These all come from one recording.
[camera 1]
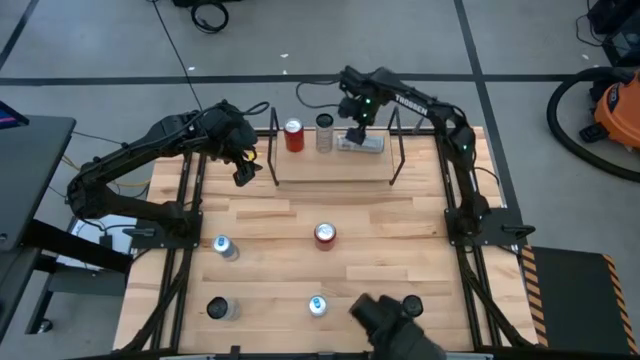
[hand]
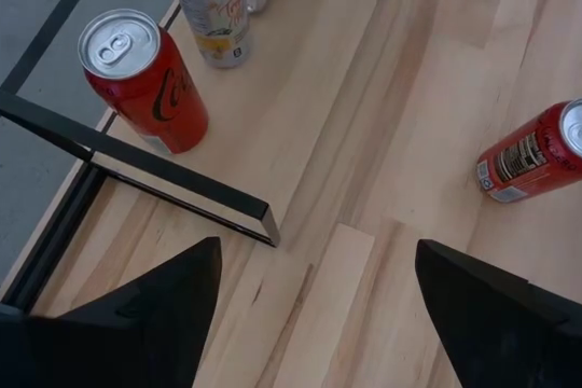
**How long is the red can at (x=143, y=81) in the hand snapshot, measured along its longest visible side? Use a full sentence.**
Tip to tip, the red can at (x=143, y=81) in the hand snapshot measures about 123 mm.

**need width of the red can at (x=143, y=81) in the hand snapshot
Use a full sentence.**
The red can at (x=143, y=81) in the hand snapshot has a width of 62 mm.

